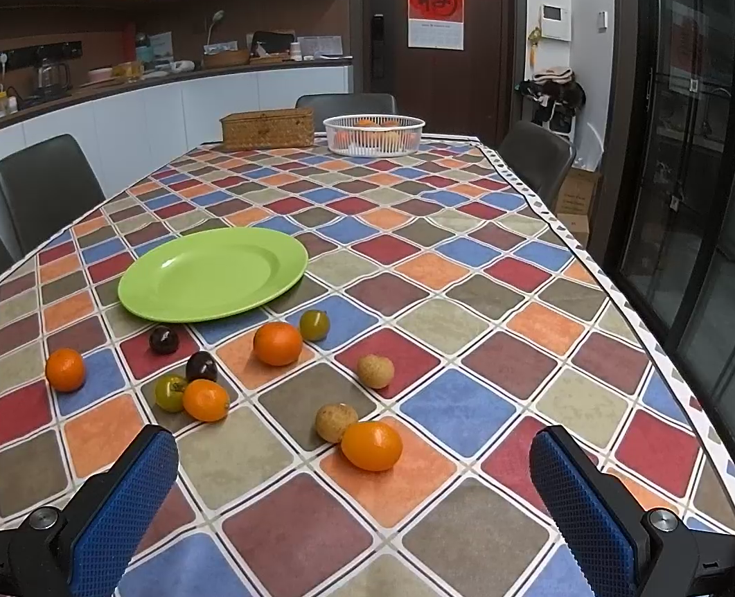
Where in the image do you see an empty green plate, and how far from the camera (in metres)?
[213,274], 0.472 metres

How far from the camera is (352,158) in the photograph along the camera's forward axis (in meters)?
0.981

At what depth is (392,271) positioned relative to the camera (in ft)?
1.610

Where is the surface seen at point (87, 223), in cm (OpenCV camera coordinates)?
(-52.5, -14.3, 67.1)

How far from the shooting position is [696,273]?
120.5 cm

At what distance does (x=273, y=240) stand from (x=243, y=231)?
2.20 inches

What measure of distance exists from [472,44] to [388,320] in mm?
2432

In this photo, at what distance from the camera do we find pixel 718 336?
3.739ft

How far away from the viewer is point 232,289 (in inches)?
17.53

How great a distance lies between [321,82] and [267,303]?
1879mm

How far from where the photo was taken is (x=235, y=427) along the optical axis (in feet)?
0.944

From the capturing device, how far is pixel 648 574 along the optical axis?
50 millimetres

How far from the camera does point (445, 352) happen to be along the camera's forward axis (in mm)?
366

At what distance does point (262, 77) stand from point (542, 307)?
200.7 centimetres

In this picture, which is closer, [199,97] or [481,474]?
[481,474]

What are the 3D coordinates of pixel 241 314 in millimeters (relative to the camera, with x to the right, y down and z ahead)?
(-125, 15, 411)

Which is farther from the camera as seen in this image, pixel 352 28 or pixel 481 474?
pixel 352 28

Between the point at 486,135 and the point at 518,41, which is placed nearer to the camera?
the point at 518,41
